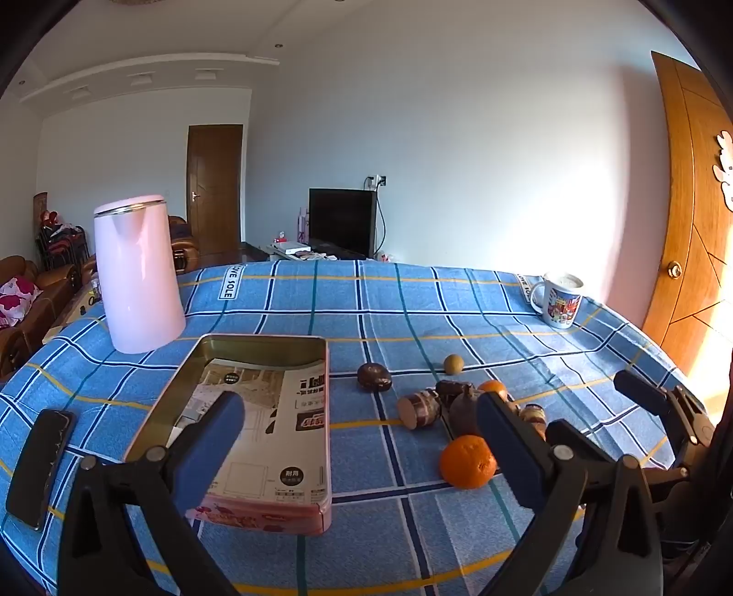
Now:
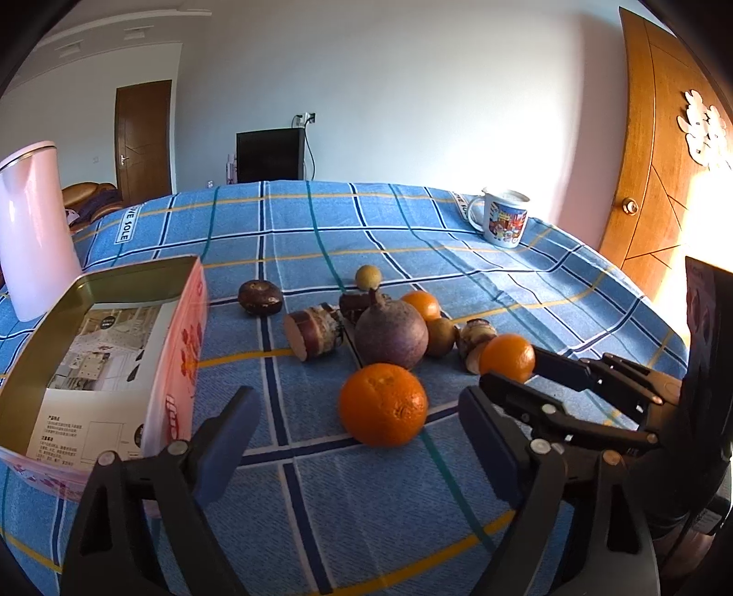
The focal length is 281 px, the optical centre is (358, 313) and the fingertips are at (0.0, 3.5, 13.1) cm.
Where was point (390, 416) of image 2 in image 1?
[475, 469]
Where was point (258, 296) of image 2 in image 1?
[375, 378]
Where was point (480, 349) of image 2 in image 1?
[531, 426]
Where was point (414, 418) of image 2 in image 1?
[489, 471]
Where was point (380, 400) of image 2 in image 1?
[471, 459]
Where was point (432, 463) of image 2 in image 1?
[495, 501]
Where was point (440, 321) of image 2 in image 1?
[507, 403]
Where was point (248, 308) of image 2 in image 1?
[366, 385]
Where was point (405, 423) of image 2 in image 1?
[483, 474]
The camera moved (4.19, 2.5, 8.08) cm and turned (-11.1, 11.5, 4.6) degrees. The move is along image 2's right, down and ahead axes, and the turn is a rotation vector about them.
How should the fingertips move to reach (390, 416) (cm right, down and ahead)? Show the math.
Match in image 1: (475, 469)
Lens distortion: too large to triangulate
Estimated depth ~ 12.5 cm
Right of the camera ~ 1.5 cm
Down from the camera ~ 4.8 cm
Offset = (right, down, depth) - fingertips = (1.5, 4.8, 12.5) - (0.0, 3.5, 13.1) = (1.5, 1.3, -0.6) cm
Between the fingers? maybe
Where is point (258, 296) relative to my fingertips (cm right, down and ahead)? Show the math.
Match in image 1: (375, 378)
Lens distortion: too large to triangulate
Estimated depth ~ 21.4 cm
Right of the camera ~ -8.0 cm
Down from the camera ~ -1.4 cm
Offset = (right, down, depth) - fingertips = (-8.0, -1.4, 21.4) - (0.0, 3.5, 13.1) = (-8.0, -4.9, 8.3) cm
Between the fingers? no
